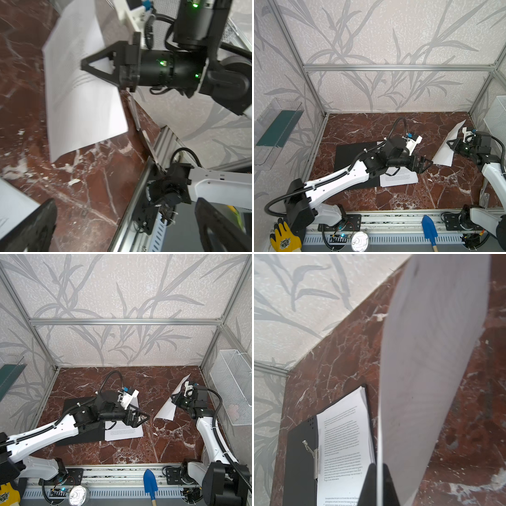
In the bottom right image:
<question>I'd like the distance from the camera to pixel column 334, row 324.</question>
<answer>Approximately 60.6 cm.</answer>
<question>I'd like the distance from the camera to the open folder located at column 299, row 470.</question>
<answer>Approximately 52.6 cm.</answer>
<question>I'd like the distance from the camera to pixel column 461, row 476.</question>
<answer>Approximately 22.0 cm.</answer>
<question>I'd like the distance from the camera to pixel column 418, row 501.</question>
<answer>Approximately 24.9 cm.</answer>
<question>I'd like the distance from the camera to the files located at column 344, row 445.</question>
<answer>Approximately 39.2 cm.</answer>
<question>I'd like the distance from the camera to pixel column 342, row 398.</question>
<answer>Approximately 43.3 cm.</answer>
